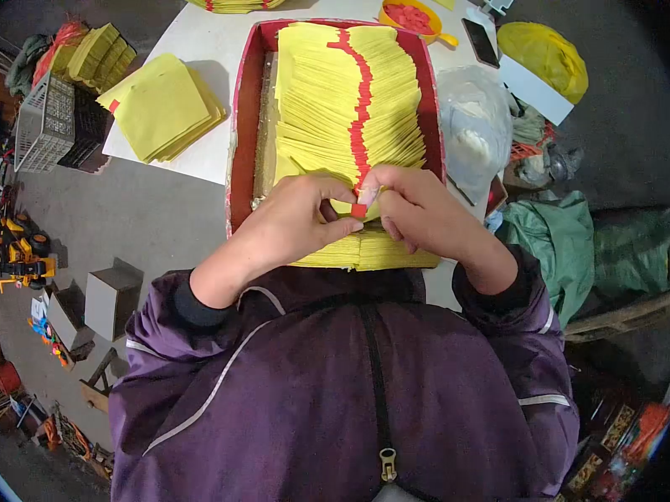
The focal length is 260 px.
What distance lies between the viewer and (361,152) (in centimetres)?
28.2

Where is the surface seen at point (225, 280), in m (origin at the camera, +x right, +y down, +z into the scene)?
(-0.093, 0.025, 0.204)

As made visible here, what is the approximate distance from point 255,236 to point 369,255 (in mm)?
136

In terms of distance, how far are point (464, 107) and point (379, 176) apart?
0.374 metres

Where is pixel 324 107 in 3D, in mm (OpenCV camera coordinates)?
(-10, -170, 272)

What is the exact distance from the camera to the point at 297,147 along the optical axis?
27.4 cm

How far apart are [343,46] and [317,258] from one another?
295mm

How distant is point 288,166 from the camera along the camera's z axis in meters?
0.283

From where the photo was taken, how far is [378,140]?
281 millimetres

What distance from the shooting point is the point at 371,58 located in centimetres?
27.6

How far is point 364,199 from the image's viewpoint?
0.845 feet

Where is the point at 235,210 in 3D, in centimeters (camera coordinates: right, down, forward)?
(-12.9, -5.4, 31.4)

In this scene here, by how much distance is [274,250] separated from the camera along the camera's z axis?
210 mm

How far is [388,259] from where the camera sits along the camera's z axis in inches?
11.51

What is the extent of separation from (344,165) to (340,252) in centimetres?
9.8

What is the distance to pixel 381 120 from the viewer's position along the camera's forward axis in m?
0.279
